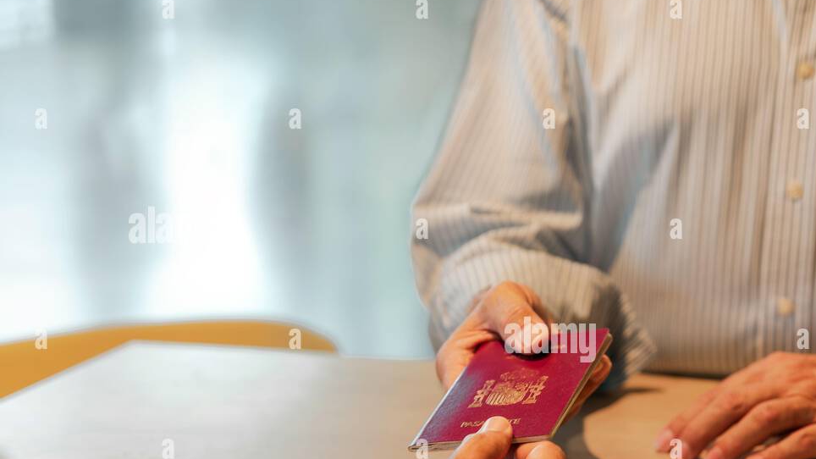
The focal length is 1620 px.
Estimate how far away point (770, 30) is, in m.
1.21
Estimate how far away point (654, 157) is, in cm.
123.6
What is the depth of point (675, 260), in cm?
124.8
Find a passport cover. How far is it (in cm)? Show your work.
Pixel: (512, 392)
Edge pixels: (408, 447), (611, 340)
Span in the image = √((611 − 408)² + (447 − 340)²) = 229 px
True span ≈ 14.0 cm
Distance = focal length × true span ÷ span in the image = 1620 × 14.0 ÷ 229 = 99.0 cm
